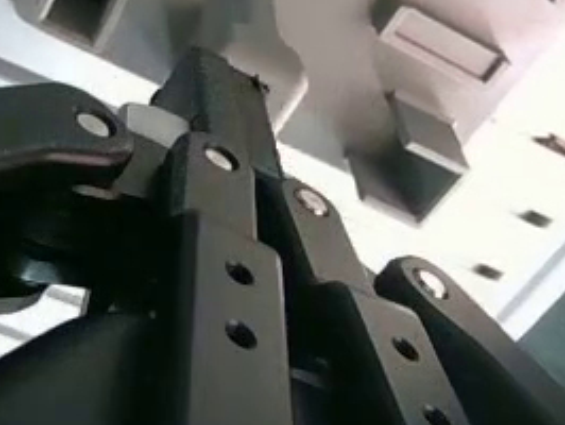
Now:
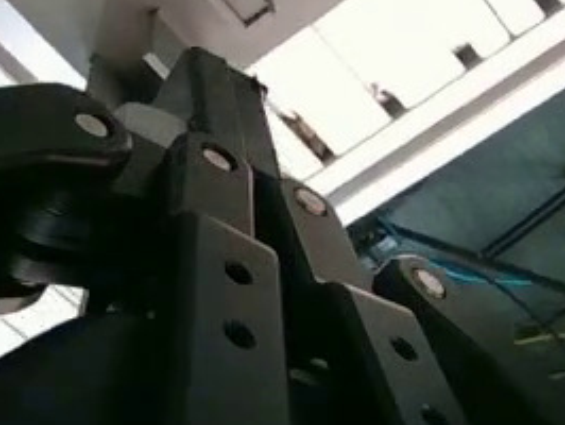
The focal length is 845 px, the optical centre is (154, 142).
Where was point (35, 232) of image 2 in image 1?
moved
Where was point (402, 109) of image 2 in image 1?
out of view
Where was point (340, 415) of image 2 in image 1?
on the gripper
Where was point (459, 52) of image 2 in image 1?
out of view
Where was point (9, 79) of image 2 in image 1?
hidden
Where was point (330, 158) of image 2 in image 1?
out of view
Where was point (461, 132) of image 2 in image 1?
out of view
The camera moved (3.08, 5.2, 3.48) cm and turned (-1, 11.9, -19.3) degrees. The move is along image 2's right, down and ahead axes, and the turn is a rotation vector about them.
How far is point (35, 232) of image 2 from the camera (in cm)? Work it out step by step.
In image 1: it moved, so can't triangulate
Estimated depth ≈ 11.2 cm
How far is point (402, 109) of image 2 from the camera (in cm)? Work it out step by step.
In image 1: out of view, so can't triangulate
Estimated depth ≈ 39.5 cm
